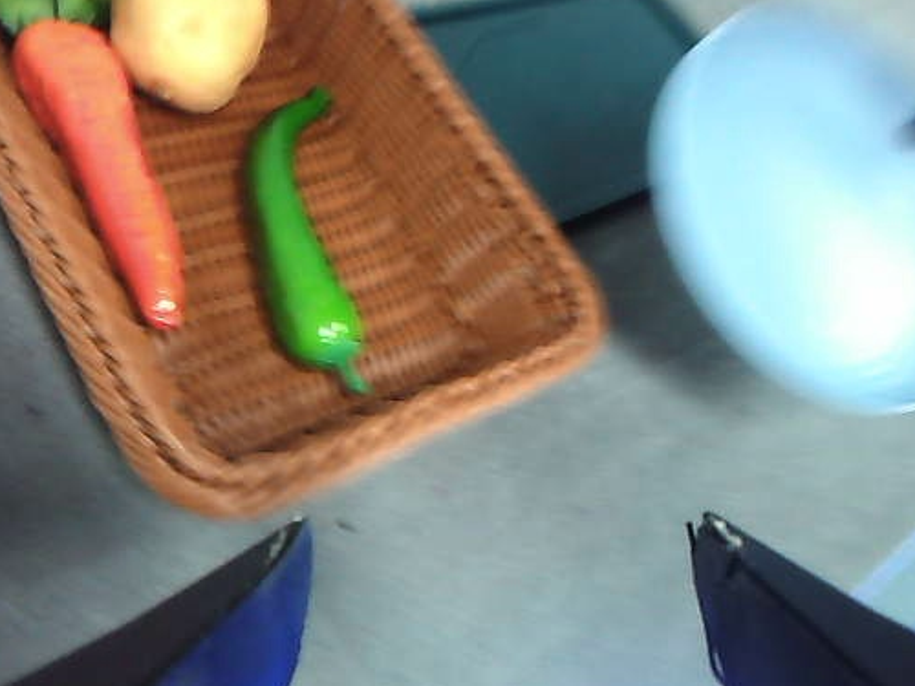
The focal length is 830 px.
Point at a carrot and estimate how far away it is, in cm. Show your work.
Pixel: (97, 119)
Endpoints: (44, 21), (184, 301)
Span in pixels = sqrt((184 - 44)**2 + (301 - 21)**2) = 313 px
Real span ~ 12.8 cm
Distance = focal length * real span / span in pixels = 830 * 12.8 / 313 = 33.9 cm
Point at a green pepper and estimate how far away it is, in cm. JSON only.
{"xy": [299, 244], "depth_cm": 34.0}
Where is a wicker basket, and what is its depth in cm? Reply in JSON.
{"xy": [511, 247], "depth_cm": 36.7}
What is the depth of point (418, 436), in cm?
29.4
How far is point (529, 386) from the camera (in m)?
0.319
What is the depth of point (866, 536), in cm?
42.6
